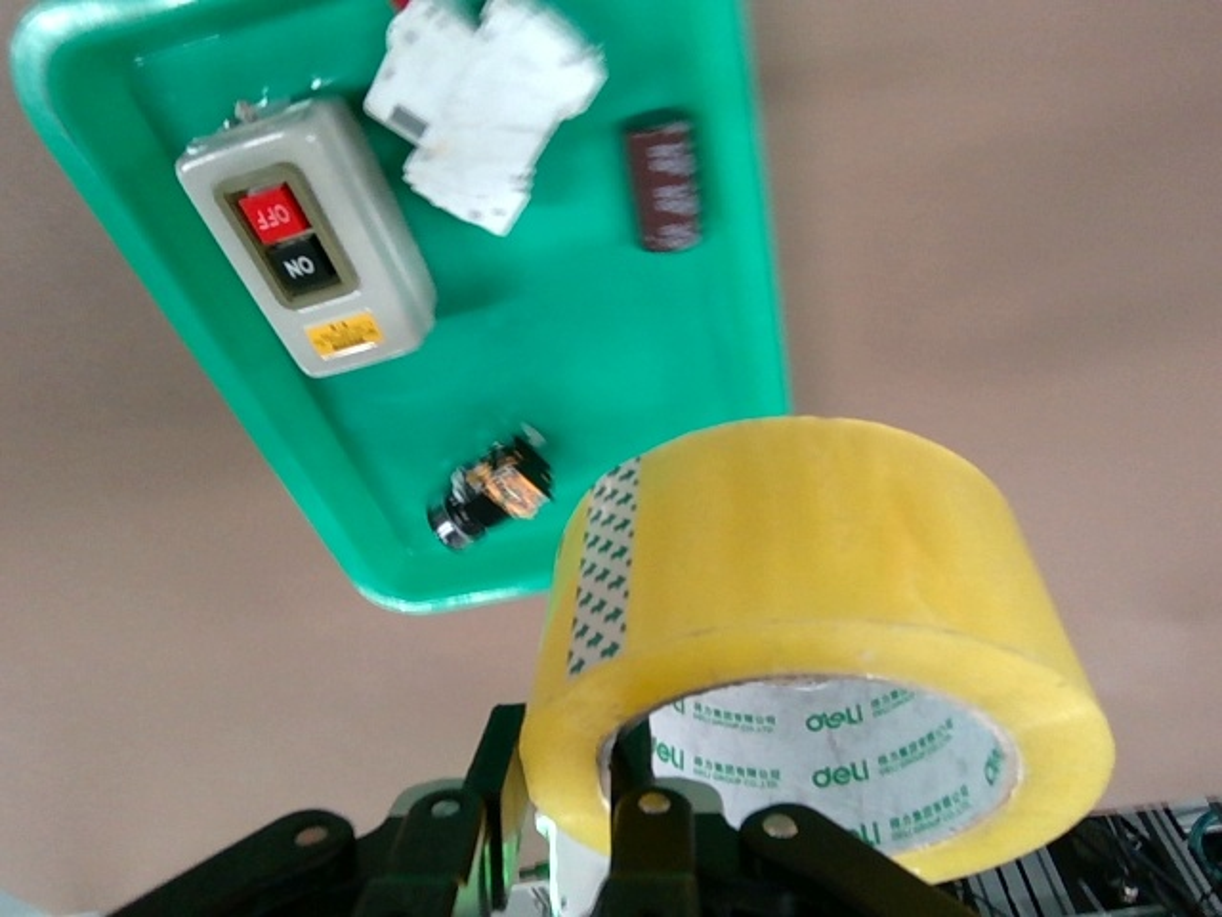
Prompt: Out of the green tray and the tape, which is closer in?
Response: the tape

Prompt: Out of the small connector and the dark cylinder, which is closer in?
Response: the dark cylinder

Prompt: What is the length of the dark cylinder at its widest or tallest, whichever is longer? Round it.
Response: 0.05m

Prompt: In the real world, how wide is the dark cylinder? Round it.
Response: 0.03m

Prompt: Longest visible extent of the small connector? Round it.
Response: 0.07m

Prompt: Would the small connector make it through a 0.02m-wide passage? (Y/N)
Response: N

